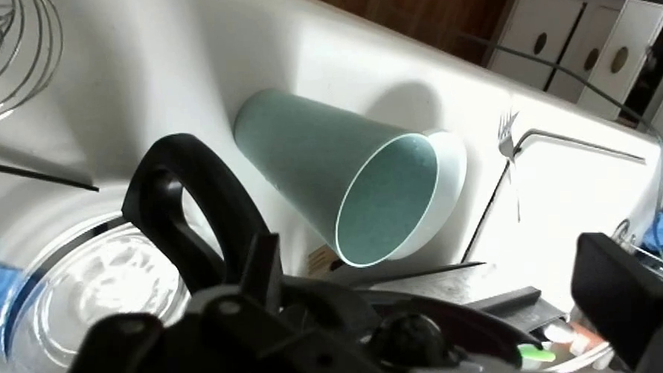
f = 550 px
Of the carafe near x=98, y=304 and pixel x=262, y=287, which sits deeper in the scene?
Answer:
The carafe near x=98, y=304.
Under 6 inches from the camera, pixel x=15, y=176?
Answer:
No.
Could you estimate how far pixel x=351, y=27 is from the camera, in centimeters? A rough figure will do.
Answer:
Roughly 42 centimeters.
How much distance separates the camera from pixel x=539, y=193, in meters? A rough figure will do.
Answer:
Roughly 0.79 meters.
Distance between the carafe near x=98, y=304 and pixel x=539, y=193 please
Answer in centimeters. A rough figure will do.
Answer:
Roughly 63 centimeters.
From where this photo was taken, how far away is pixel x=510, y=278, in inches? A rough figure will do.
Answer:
Roughly 26 inches.
